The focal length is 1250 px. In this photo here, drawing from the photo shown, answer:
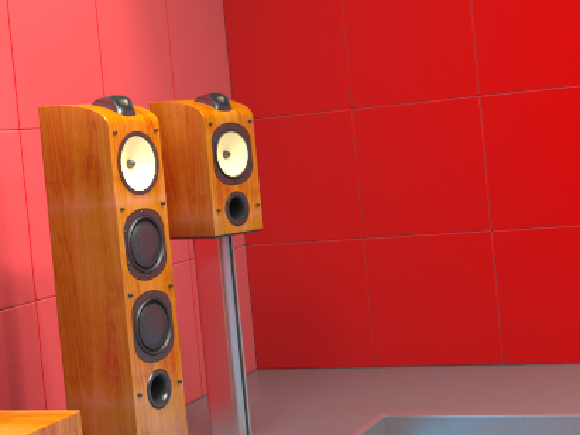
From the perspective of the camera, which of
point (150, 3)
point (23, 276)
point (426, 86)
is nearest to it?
point (23, 276)

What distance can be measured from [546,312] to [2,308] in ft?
6.77

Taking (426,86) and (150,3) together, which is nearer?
(150,3)

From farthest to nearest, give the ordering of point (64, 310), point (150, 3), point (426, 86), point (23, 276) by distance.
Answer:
point (426, 86) → point (150, 3) → point (23, 276) → point (64, 310)

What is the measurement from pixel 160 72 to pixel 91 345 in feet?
4.96

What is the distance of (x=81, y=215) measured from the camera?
3151 mm

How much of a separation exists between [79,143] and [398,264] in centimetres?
194

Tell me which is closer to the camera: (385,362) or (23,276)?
(23,276)

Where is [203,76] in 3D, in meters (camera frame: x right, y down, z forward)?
(-0.33, -0.54, 4.76)

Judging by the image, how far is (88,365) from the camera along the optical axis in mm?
3188

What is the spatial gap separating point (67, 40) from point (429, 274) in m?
1.69

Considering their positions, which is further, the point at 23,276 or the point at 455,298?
the point at 455,298

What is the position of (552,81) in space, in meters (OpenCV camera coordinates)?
(0.95, -0.49, 4.51)

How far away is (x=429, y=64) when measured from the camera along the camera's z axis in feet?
15.3

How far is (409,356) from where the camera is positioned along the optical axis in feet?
15.8

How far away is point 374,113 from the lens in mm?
4770

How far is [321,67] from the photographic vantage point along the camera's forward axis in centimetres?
483

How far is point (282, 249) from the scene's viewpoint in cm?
496

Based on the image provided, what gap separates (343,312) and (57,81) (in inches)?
64.0

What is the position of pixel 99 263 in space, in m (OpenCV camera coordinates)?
(-0.48, 0.11, 3.14)

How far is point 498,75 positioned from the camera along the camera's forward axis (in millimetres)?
4579

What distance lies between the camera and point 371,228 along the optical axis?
4814mm

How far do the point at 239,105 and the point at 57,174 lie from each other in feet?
2.41
